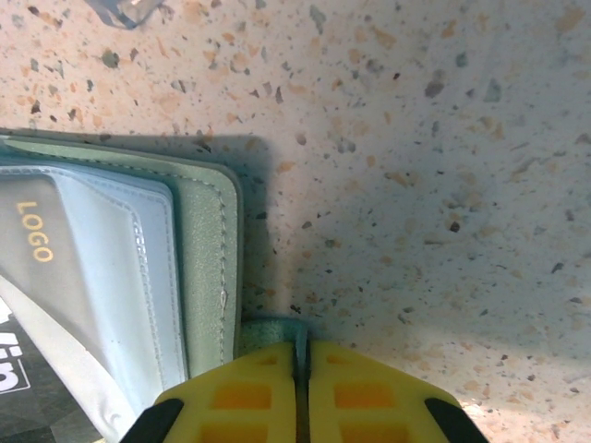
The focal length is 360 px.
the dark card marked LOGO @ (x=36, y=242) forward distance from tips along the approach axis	0.7 cm
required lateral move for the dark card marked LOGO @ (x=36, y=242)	left
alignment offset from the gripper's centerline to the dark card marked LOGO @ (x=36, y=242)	6.4 cm to the left and 3.0 cm up
